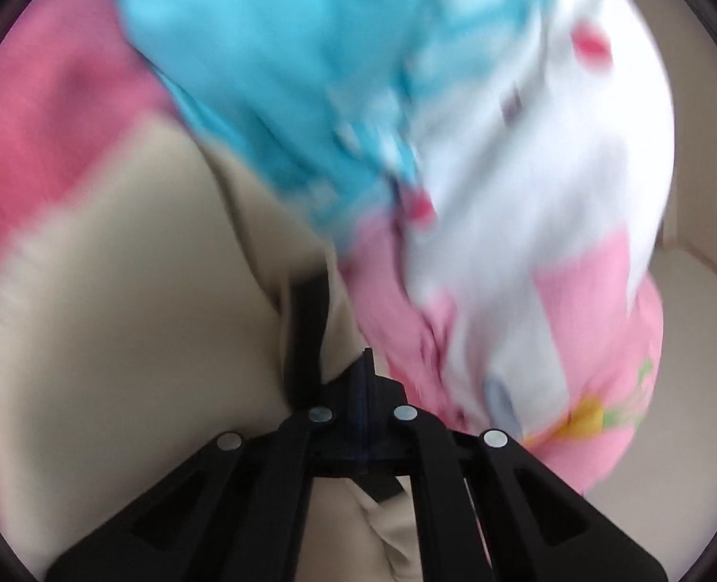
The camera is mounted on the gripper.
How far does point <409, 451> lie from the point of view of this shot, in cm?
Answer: 6.5
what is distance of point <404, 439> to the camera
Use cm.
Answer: 6.8
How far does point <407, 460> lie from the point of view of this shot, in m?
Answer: 0.063
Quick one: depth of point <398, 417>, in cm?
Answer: 7.1
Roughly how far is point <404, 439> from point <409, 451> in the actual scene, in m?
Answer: 0.004
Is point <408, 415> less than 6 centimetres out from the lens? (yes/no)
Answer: No.
